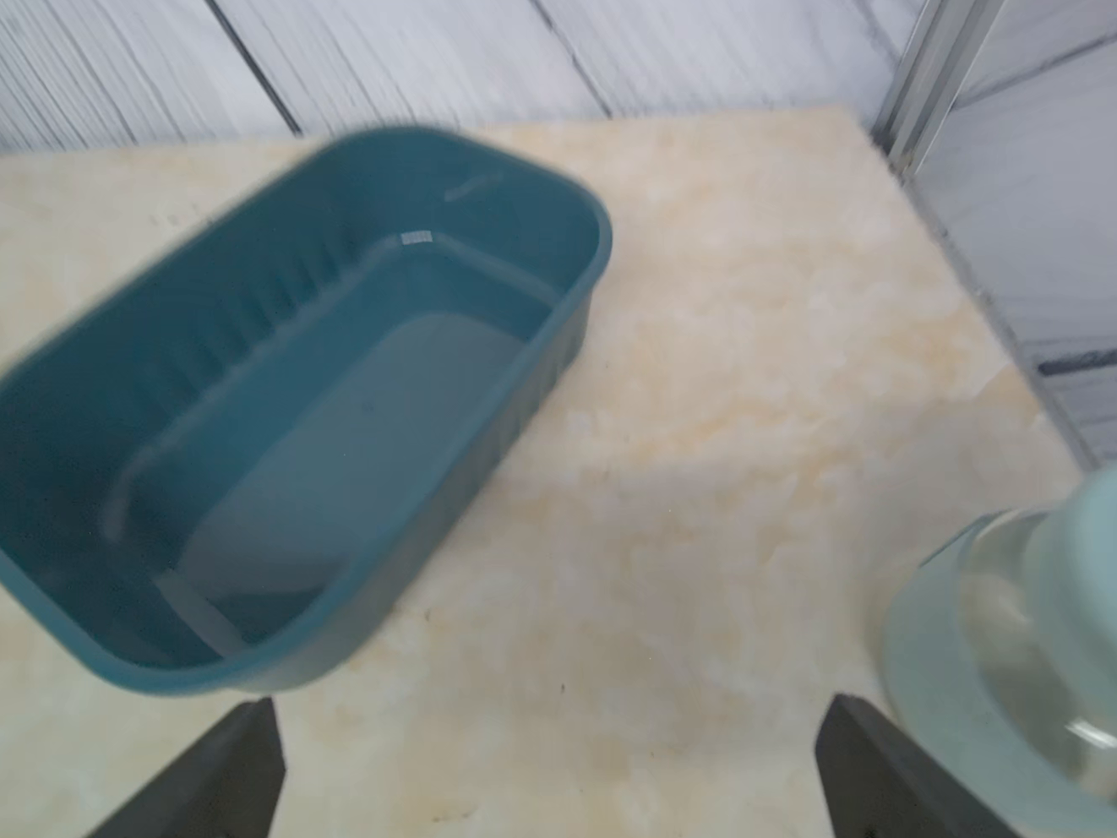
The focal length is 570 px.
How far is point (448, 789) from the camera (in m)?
0.182
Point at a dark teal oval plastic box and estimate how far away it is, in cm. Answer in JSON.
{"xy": [214, 474], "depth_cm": 24.1}
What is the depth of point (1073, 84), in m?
0.323
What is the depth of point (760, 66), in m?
0.390
